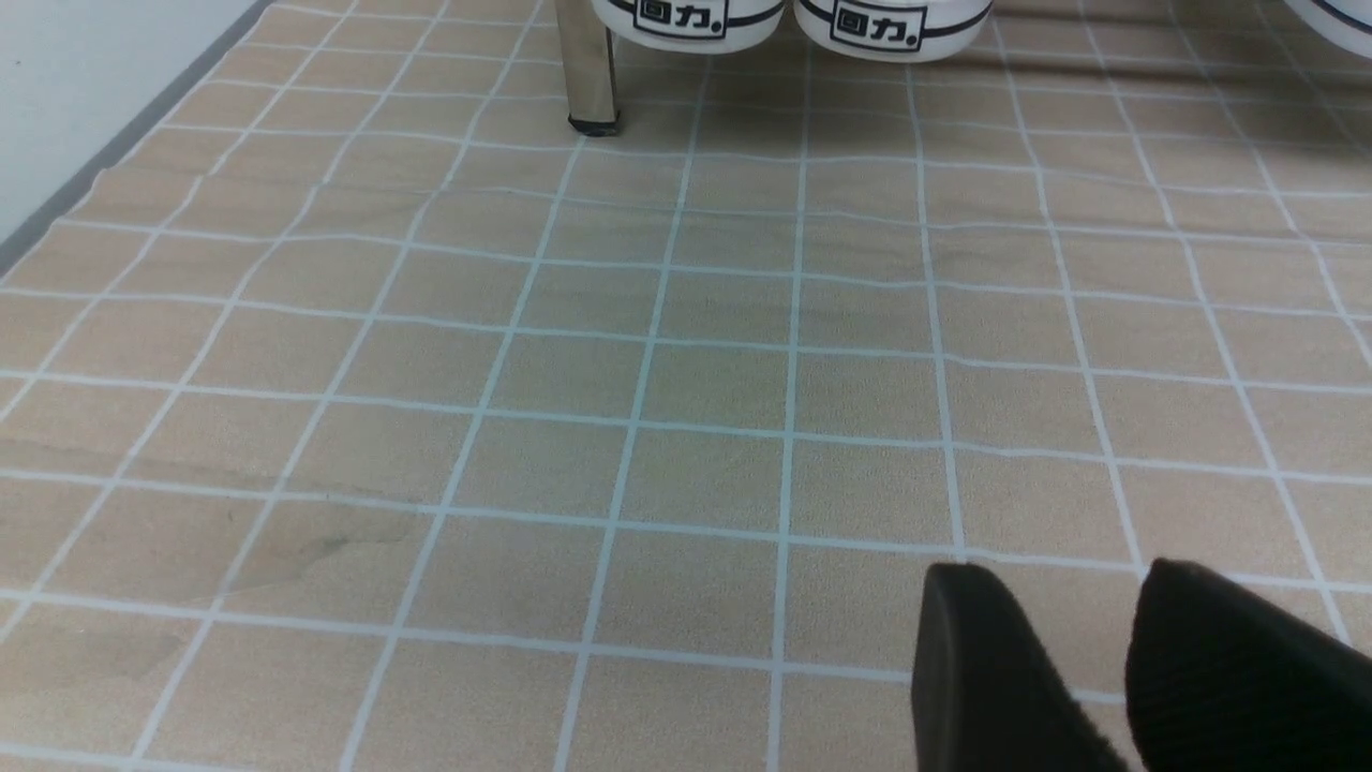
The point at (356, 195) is 0 millimetres above the work surface.
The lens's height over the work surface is 211 millimetres.
